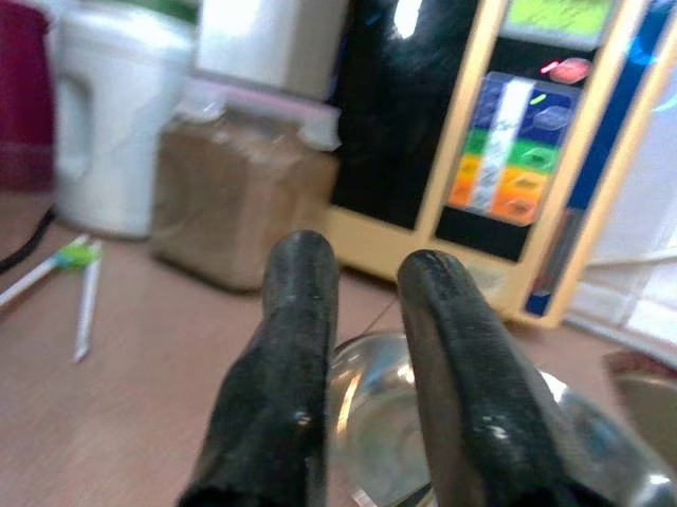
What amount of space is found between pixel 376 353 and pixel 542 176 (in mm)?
192

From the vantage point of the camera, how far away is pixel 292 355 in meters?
0.063

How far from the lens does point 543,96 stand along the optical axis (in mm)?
303

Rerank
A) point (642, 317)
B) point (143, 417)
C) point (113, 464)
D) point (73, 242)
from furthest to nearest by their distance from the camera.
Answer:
1. point (642, 317)
2. point (73, 242)
3. point (143, 417)
4. point (113, 464)

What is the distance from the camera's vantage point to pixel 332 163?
33.9 cm

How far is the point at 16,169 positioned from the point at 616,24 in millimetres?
501

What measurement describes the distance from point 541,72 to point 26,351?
36.0cm

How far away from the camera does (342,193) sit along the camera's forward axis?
0.368 meters

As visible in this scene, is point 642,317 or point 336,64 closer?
point 336,64

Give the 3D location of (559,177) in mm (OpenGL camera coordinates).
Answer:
(159, 55, -311)

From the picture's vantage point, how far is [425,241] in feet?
1.148

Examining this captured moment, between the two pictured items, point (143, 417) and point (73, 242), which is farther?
point (73, 242)

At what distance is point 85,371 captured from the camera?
0.205 m

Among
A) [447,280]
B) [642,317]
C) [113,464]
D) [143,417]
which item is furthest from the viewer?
[642,317]

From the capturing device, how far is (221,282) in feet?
1.012

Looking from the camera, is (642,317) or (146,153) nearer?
(146,153)

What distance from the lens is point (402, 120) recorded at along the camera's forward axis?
13.31 inches

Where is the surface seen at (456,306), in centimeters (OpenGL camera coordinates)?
(2.1, -1.0, -7.7)

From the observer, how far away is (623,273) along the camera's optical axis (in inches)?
17.94

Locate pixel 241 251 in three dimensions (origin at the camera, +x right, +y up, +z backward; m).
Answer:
(-0.070, 0.000, -0.293)

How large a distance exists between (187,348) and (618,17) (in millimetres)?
349

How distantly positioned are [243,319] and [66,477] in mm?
142

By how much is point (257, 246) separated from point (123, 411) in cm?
13.6
